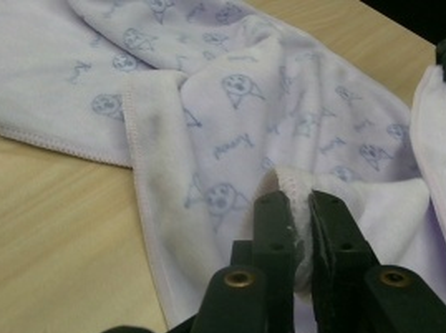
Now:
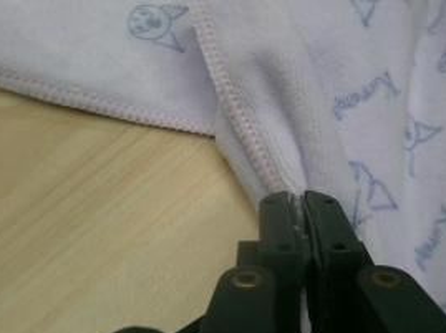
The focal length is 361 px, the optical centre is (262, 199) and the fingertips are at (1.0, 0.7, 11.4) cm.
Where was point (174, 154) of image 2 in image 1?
[108, 182]
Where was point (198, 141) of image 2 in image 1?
[125, 172]
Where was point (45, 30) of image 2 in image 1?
[38, 106]
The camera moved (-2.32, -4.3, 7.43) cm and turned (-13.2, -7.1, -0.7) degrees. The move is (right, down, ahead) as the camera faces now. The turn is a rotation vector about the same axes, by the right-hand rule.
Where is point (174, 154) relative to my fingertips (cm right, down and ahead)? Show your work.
Same point in image 1: (108, 182)
Lens distortion: small
With the camera's turn undone = (108, 182) rotated by (13.2, 7.1, 0.7) degrees = (155, 97)
Shift in y = 97 − 154 = -57 px
Pixels from centre = 97 − 199 = -102 px
Depth = (focal length × move down − pixels from centre × move ahead) ÷ shift = (361 × (-4.3) − (-102) × 7.43) ÷ (-57) = (-1552.3 − (-757.86)) ÷ (-57) = -794.44 ÷ (-57) = 13.9 cm
Right of the camera = (x − centre x) × depth ÷ focal length = (174 − 262) × 13.9 ÷ 361 = -3.4 cm
Down from the camera = (y − centre y) × depth ÷ focal length = (154 − 199) × 13.9 ÷ 361 = -1.7 cm
From the fingertips = (right, down, depth) − fingertips = (-3.4, -1.7, 13.9) − (1.0, 0.7, 11.4) = (-4.4, -2.4, 2.5) cm
If I closed now, would that point be between the fingertips? no
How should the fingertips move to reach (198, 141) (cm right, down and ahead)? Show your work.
Same point in image 1: (125, 172)
Lens distortion: small
With the camera's turn undone = (125, 172) rotated by (13.2, 7.1, 0.7) degrees = (170, 87)
Shift in y = 87 − 141 = -54 px
Pixels from centre = 87 − 199 = -112 px
Depth = (focal length × move down − pixels from centre × move ahead) ÷ shift = (361 × (-4.3) − (-112) × 7.43) ÷ (-54) = (-1552.3 − (-832.16)) ÷ (-54) = -720.14 ÷ (-54) = 13.3 cm
Right of the camera = (x − centre x) × depth ÷ focal length = (198 − 262) × 13.3 ÷ 361 = -2.4 cm
Down from the camera = (y − centre y) × depth ÷ focal length = (141 − 199) × 13.3 ÷ 361 = -2.1 cm
From the fingertips = (right, down, depth) − fingertips = (-2.4, -2.1, 13.3) − (1.0, 0.7, 11.4) = (-3.4, -2.8, 1.9) cm
If I closed now, would that point be between the fingertips? no
